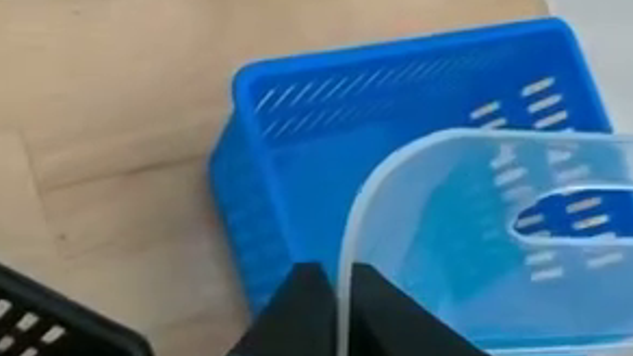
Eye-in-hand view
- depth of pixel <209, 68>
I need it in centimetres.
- 24.4 cm
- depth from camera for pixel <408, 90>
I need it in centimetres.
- 25.7 cm
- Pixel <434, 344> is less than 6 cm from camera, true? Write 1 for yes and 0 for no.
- 0
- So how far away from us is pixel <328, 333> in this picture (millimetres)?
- 81 mm
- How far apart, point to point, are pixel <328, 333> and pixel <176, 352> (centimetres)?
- 13.9 cm
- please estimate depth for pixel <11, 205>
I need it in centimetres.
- 19.5 cm
